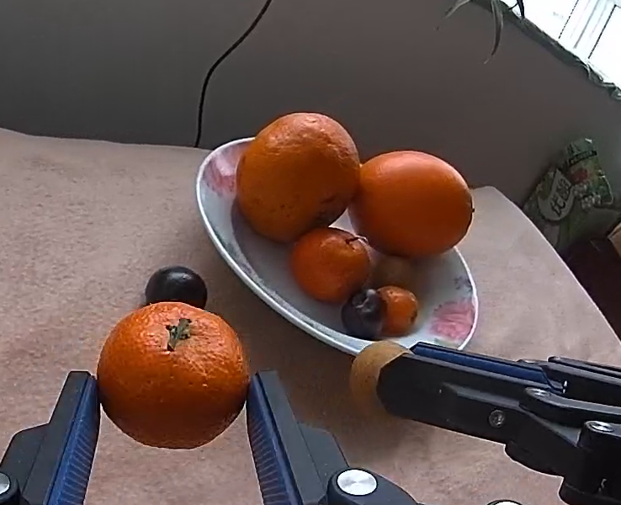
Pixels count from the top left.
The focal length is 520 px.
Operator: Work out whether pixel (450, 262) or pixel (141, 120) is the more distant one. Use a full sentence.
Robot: Comparing how far pixel (450, 262) and pixel (141, 120) are from the camera, the farther is pixel (141, 120).
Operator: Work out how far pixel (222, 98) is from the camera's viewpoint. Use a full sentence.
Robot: From the viewpoint of this photo, pixel (222, 98) is 48.5 cm away.
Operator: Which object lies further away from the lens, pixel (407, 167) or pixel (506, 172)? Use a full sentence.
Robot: Of the pair pixel (407, 167) and pixel (506, 172), the one farther out is pixel (506, 172).
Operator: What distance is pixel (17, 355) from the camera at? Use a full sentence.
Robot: Pixel (17, 355) has a depth from the camera of 17.5 cm.
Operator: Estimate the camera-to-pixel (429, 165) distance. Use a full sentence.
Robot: Seen from the camera, pixel (429, 165) lies at a depth of 29.5 cm.
